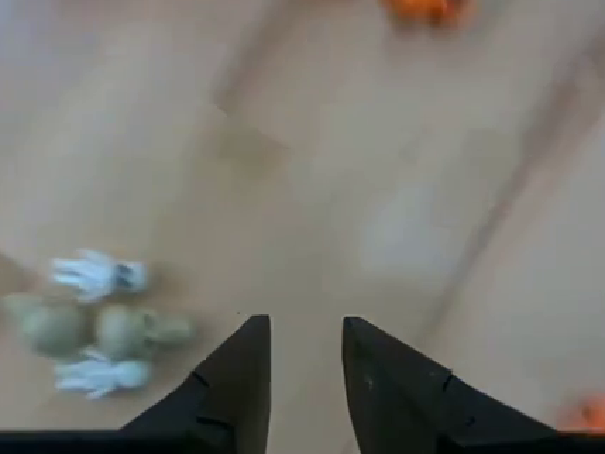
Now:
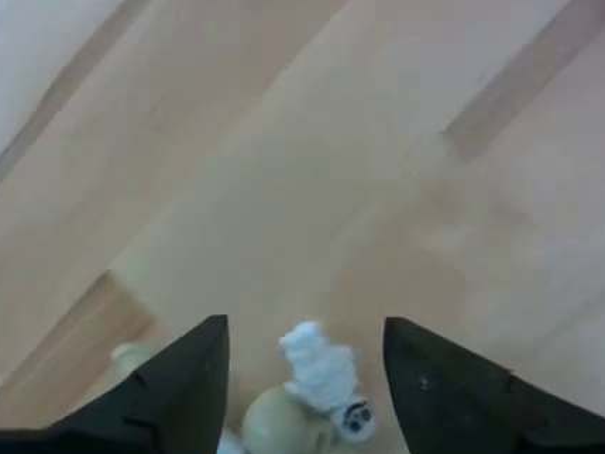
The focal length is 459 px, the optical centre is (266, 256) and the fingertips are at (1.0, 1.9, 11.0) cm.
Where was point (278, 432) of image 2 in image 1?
[124, 334]
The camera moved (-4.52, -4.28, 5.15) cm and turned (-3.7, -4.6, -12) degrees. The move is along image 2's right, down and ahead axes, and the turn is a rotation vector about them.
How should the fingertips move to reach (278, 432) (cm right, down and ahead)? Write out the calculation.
Match in image 1: (124, 334)
Lens distortion: small
Corrected for the turn = (124, 334) rotated by (3.7, 4.6, 12) degrees = (154, 276)
Disparity in y = 276 - 432 = -156 px
Pixels from centre = 276 - 256 = 20 px
Depth = (focal length × move down - pixels from centre × move ahead) / disparity = (459 × (-4.28) - 20 × 5.15) / (-156) = (-1964.52 - 103) / (-156) = -2067.52 / (-156) = 13.3 cm
Right of the camera = (x - centre x) × depth / focal length = (278 - 266) × 13.3 / 459 = 0.3 cm
Down from the camera = (y - centre y) × depth / focal length = (432 - 256) × 13.3 / 459 = 5.1 cm
From the fingertips = (right, down, depth) - fingertips = (0.3, 5.1, 13.3) - (1.0, 1.9, 11.0) = (-0.7, 3.2, 2.3) cm
Between the fingers? no
